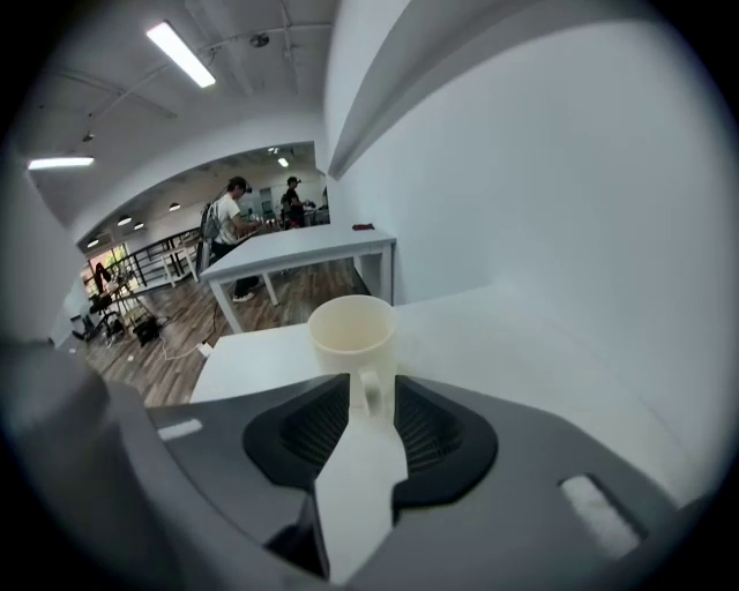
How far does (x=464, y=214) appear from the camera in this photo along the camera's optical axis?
0.402 meters

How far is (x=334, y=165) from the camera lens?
1.864 m

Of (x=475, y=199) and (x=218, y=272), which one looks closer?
(x=475, y=199)

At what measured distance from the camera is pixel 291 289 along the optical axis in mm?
1969

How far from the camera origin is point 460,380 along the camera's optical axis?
17.8 centimetres

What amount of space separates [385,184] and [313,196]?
139.86 inches

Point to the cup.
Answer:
(352, 334)

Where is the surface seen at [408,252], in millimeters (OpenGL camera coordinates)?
(156, 168, -756)

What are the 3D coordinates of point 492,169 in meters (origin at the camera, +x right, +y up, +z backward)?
(0.256, 0.260, -0.285)

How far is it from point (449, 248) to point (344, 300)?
16.78 inches

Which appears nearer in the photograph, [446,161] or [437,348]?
[437,348]

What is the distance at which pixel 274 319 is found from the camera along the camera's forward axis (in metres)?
1.471

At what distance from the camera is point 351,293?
1798mm

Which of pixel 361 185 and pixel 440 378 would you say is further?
pixel 361 185

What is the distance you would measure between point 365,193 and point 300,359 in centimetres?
126.2

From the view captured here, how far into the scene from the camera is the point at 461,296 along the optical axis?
13.27 inches

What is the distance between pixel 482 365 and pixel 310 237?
3.606 feet

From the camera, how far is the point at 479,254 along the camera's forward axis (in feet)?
1.257
